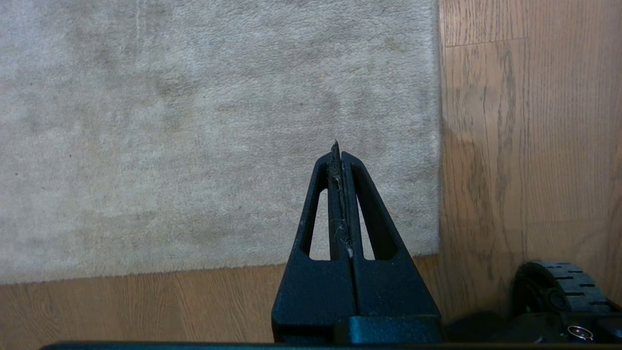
Distance of the spot at (x=497, y=152) from the lens? Answer in cm. -> about 50.8 cm
Which is more close to camera, the spot at (x=537, y=90) or the spot at (x=233, y=279)? -> the spot at (x=537, y=90)
I'm wondering how far the spot at (x=299, y=204) is from the spot at (x=233, y=279). Answer in cm. -> about 19.5 cm
How far apart are the spot at (x=497, y=152) and the spot at (x=316, y=123) in real space, point to point? Answer in cm. -> about 30.0 cm
please estimate depth for the spot at (x=586, y=28)
Answer in cm. -> about 46.7 cm
How far does the camera sit from the spot at (x=374, y=60)? Answer in cm. -> about 48.8 cm
